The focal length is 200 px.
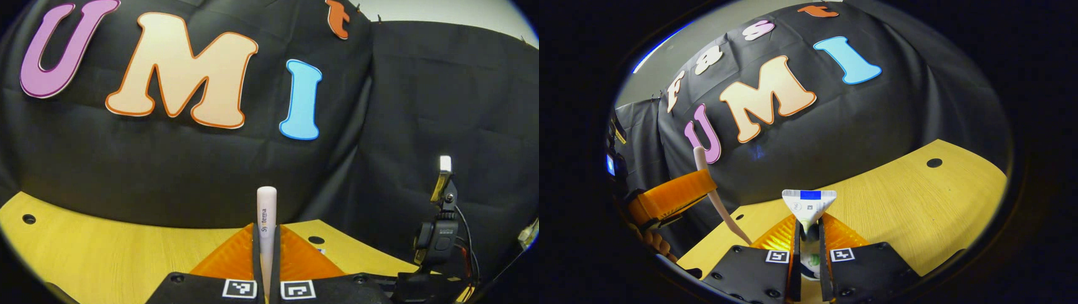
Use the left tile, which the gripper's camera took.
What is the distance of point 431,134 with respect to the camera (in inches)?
25.59

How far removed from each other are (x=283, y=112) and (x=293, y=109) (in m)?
0.04

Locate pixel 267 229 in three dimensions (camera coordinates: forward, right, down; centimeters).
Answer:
(12.8, -0.1, 6.1)

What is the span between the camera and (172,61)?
0.36 meters

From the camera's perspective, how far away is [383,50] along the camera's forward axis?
0.73 m

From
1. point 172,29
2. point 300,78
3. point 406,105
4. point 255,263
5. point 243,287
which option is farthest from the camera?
point 406,105

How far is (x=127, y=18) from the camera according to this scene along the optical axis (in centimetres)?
26.8

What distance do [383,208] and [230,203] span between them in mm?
589

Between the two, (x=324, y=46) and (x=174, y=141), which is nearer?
(x=174, y=141)

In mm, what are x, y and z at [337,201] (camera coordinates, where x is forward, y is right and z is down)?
(776, 285, 238)

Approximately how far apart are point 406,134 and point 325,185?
0.42 meters

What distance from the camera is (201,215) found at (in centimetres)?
49.8

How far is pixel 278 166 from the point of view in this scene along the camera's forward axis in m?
0.58

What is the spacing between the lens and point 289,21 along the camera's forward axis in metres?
0.49

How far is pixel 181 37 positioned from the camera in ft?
1.17

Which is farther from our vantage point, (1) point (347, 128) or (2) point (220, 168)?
(1) point (347, 128)

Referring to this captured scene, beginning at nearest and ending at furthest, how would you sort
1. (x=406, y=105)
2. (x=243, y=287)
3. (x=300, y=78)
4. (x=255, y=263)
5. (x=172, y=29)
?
(x=243, y=287) → (x=255, y=263) → (x=172, y=29) → (x=300, y=78) → (x=406, y=105)

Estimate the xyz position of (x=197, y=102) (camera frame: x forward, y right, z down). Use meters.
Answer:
(0.425, -0.165, -0.127)

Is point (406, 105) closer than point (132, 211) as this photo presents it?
No

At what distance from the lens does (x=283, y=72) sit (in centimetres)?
52.7

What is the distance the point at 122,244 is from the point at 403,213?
928 mm

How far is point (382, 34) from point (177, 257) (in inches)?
51.54

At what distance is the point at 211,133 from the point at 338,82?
0.51 meters
